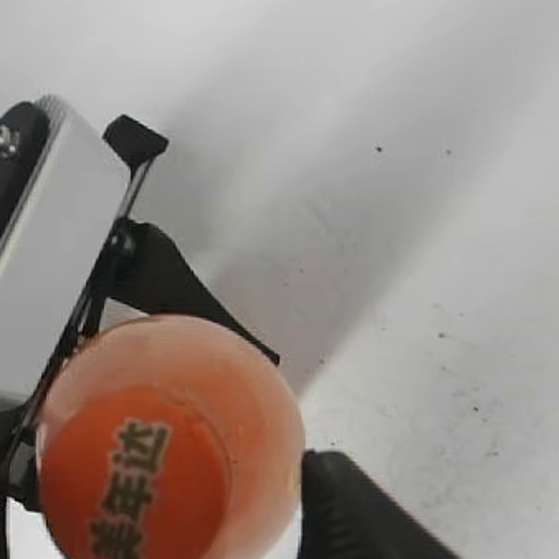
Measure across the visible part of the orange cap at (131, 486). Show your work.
Real size: about 2.9 cm
Endpoints: (40, 486), (229, 486)
Size in the image = 229 - 40 = 189 px
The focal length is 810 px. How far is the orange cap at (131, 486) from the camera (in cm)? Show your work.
Distance = focal length * real size / size in the image = 810 * 2.9 / 189 = 12.4 cm
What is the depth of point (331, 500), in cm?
10.1
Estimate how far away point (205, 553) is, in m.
0.119
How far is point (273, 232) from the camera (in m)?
0.365
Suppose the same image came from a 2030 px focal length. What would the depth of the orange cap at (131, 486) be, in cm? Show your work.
Distance = focal length * real size / size in the image = 2030 * 2.9 / 189 = 31.1 cm
